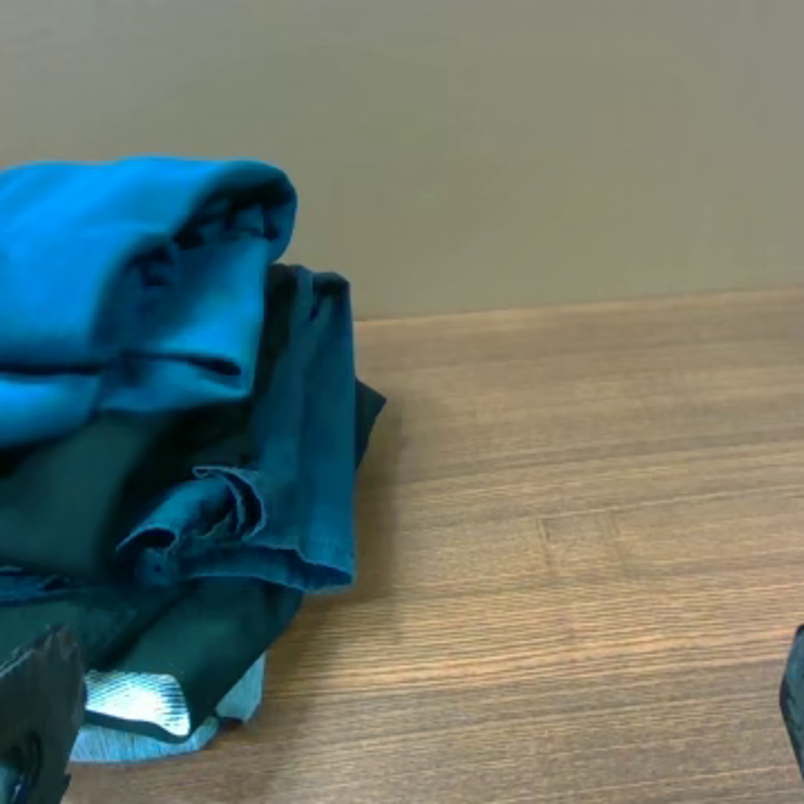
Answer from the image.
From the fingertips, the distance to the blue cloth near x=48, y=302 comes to 0.245 meters.
